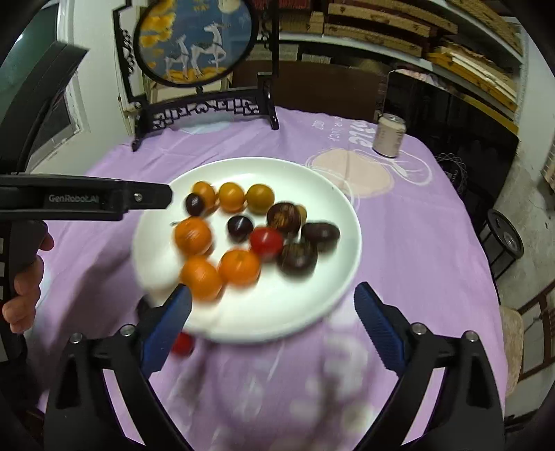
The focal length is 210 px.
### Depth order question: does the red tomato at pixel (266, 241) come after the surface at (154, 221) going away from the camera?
No

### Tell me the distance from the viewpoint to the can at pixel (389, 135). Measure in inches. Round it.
15 inches

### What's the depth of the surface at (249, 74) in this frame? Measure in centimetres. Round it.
98 centimetres

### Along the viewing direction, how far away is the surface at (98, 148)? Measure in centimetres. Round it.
95 centimetres

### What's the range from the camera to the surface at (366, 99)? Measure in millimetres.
904 millimetres

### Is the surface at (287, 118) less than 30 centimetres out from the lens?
No

